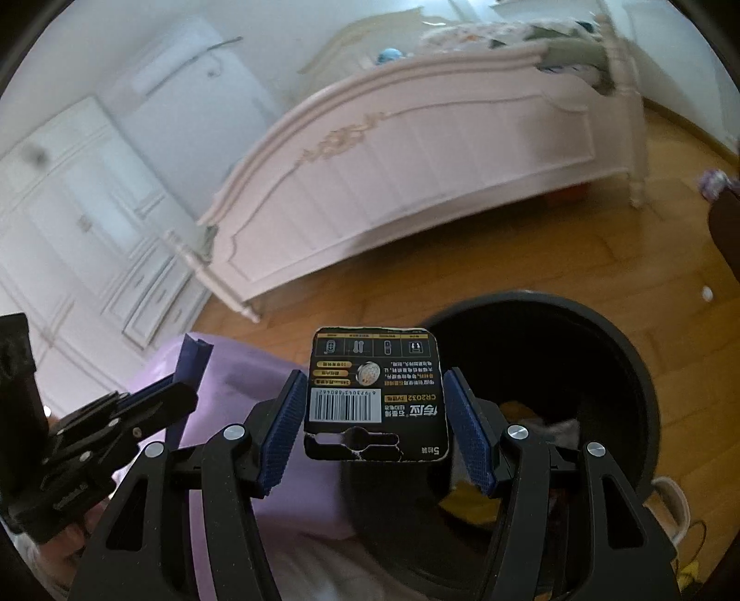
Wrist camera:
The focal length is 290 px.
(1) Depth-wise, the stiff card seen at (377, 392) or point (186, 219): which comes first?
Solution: stiff card seen at (377, 392)
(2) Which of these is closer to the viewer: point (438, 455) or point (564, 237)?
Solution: point (438, 455)
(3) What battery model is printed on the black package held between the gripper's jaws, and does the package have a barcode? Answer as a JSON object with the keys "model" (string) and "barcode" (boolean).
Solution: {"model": "CR2032", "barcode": true}
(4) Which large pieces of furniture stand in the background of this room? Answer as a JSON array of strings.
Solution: ["bed", "wardrobe"]
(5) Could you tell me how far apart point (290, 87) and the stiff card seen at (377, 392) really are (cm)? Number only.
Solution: 321.1
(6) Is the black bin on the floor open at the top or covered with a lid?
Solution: Open at the top
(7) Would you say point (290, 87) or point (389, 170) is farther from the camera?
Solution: point (290, 87)
